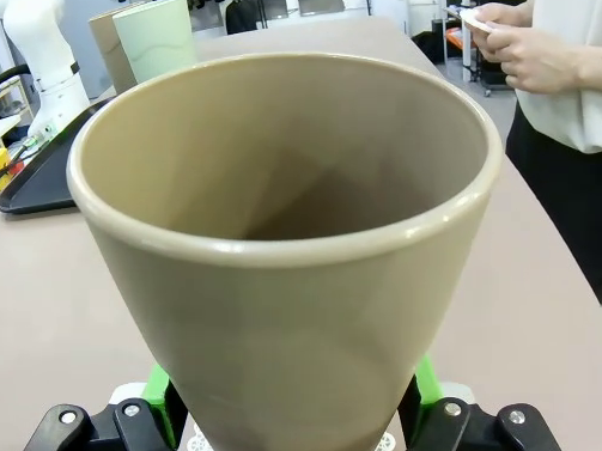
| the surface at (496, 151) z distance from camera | 7 cm |
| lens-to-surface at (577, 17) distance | 41 cm |
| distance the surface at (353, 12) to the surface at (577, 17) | 394 cm |
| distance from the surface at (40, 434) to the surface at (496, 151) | 11 cm |
